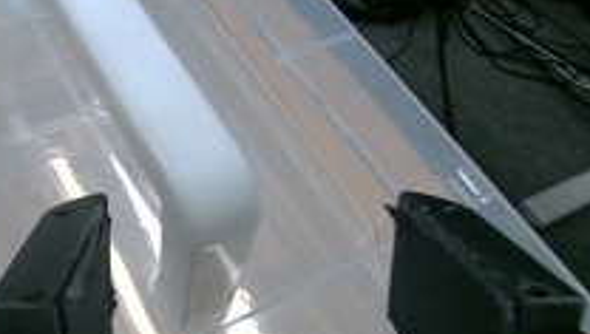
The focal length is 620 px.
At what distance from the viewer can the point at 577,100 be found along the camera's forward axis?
1760 millimetres

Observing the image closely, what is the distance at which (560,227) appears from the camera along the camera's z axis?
1.45m

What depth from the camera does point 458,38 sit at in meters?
1.75

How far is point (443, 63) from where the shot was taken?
1668mm

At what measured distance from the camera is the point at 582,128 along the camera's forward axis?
1696 millimetres

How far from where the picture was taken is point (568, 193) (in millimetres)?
1474

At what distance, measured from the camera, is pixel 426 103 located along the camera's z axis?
5.089 ft

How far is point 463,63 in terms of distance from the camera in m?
1.69

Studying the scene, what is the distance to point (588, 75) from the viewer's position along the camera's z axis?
1841mm
